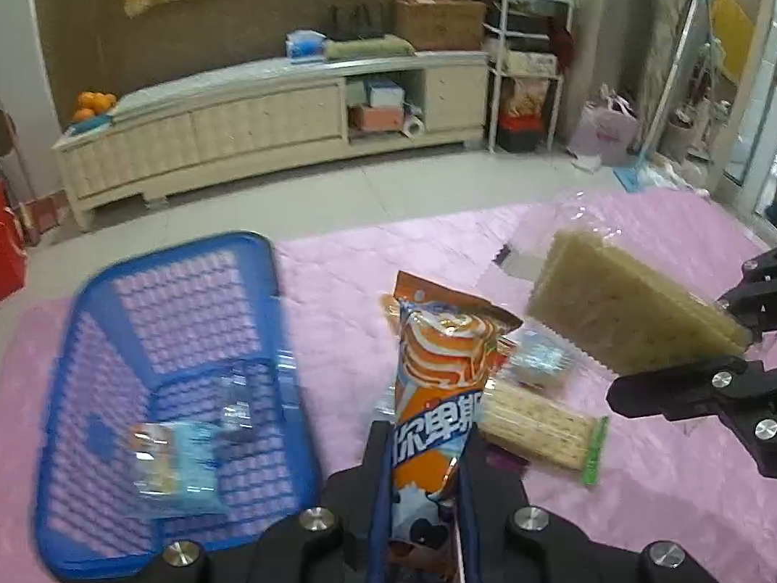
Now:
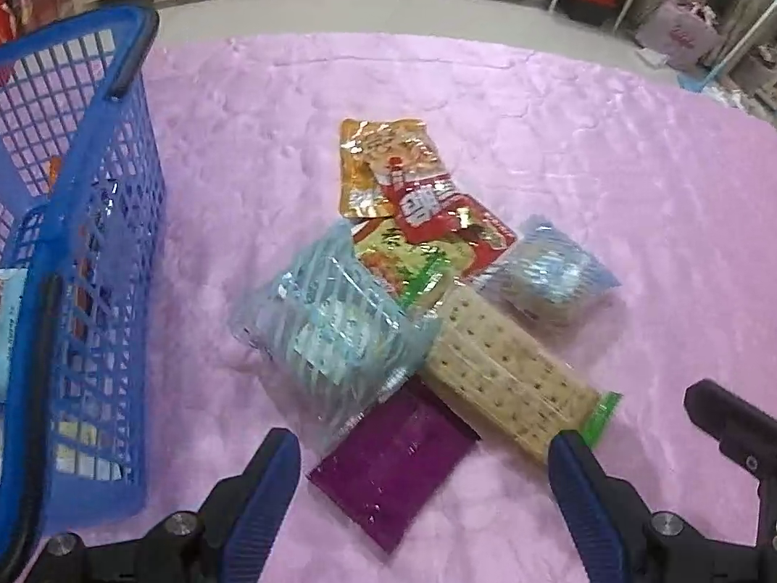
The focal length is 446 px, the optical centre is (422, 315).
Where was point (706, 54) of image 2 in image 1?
[631, 141]
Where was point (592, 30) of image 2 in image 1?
[530, 156]
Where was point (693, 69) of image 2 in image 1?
[625, 159]
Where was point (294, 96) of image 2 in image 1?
[340, 284]
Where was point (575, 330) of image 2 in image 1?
[568, 387]
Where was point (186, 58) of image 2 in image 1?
hidden
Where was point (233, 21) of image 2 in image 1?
[225, 220]
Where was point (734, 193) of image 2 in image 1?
[663, 261]
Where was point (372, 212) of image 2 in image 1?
hidden
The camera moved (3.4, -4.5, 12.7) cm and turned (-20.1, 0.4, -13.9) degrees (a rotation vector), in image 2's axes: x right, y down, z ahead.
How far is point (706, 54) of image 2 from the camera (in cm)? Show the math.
Same point in image 1: (631, 141)
Lens distortion: too large to triangulate
Depth by eye ≈ 114.1 cm
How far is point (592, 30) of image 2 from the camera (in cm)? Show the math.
Same point in image 1: (530, 156)
Lens distortion: too large to triangulate
Depth by eye ≈ 119.7 cm
